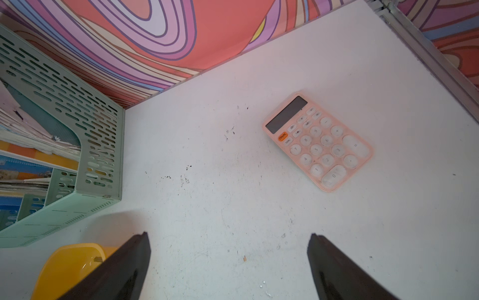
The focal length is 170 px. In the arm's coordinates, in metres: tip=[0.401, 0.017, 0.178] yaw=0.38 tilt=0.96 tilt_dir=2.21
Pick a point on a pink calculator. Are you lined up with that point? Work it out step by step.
Pink calculator: pixel (326, 149)
Where the gripper would land, going straight down: (272, 241)
Error right in the picture: about 0.092 m
Error up in the picture: about 0.115 m
Picture right, in the arm's axes = (cos(yaw), sin(yaw)) = (cos(0.38), sin(0.38)) = (0.929, 0.371)
Picture up, in the arm's axes = (-sin(yaw), cos(yaw)) = (-0.371, 0.929)
Move = error right * picture right + error up * picture up = 0.092 * (0.929, 0.371) + 0.115 * (-0.371, 0.929) = (0.043, 0.141) m
New position = tip + move = (0.401, 0.017) + (0.043, 0.141) = (0.444, 0.158) m
Length of the move = sqrt(0.043^2 + 0.141^2) = 0.147 m
Lined up (within 0.02 m)? 0.147 >= 0.02, so no
